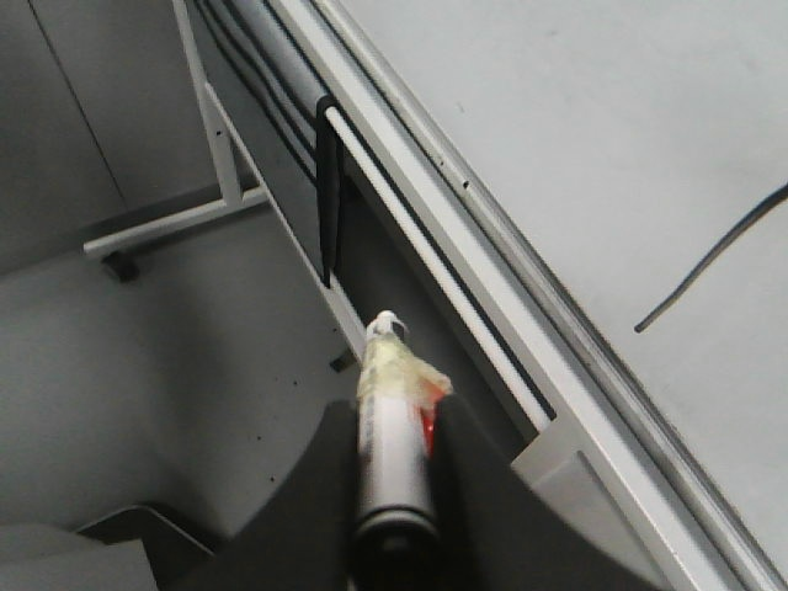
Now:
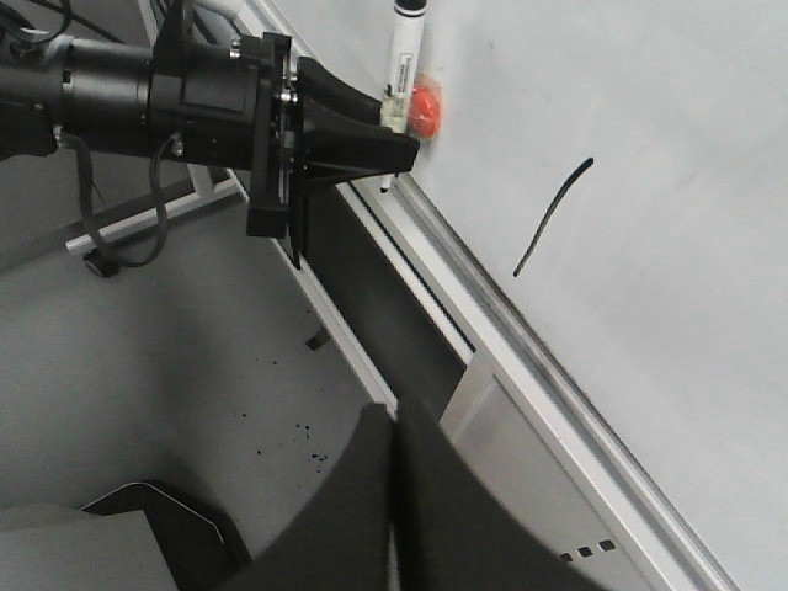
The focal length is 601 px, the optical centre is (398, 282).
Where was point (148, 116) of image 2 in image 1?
moved
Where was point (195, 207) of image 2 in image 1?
[221, 214]
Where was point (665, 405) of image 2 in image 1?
out of view
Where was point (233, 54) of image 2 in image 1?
moved
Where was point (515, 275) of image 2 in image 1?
[638, 330]
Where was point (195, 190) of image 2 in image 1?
[222, 196]
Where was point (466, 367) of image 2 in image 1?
[537, 433]
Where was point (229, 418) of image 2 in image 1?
[243, 441]
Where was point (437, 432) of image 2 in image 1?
on the gripper
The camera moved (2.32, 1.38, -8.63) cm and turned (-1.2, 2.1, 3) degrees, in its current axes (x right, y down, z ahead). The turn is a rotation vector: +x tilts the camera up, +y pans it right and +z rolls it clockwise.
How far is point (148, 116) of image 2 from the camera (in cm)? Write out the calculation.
Same point in image 1: it moved, so can't triangulate
Depth ≈ 28.2 cm
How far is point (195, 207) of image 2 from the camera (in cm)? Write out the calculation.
Same point in image 1: (221, 214)
Lens distortion: small
With the camera's turn undone = (221, 214) rotated by (1.2, -2.1, -3) degrees = (193, 210)
Parallax in y = 210 - 207 = 3 px, too small to triangulate
Depth ≈ 129.8 cm
